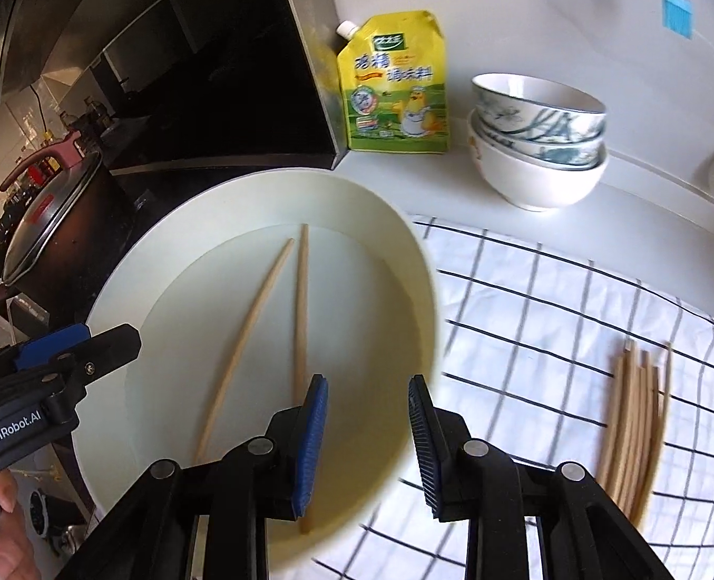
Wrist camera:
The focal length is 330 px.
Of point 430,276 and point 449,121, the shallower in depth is point 430,276.
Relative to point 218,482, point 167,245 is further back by 0.206 meters.
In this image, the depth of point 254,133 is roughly 0.385 meters.
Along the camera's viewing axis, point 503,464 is 0.064 meters out.
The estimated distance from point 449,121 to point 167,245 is 0.323 meters.
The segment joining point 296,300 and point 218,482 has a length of 0.179 meters.
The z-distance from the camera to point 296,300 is 0.236 meters.
